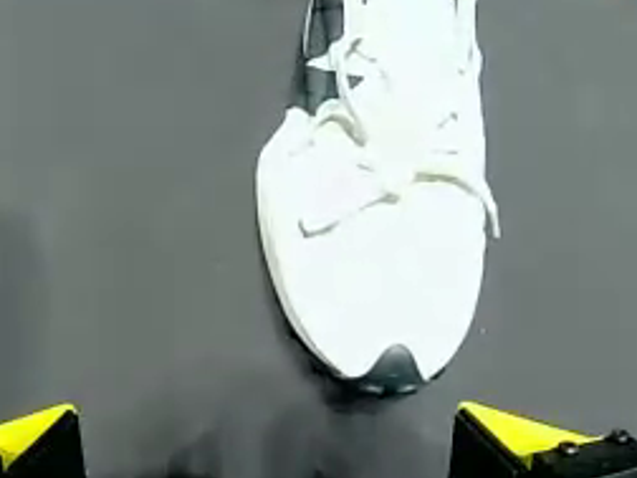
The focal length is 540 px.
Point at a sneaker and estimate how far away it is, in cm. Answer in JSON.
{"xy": [388, 160], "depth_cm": 21.7}
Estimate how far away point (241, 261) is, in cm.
26.7
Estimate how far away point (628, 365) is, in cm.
24.2
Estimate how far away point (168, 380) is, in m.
0.237
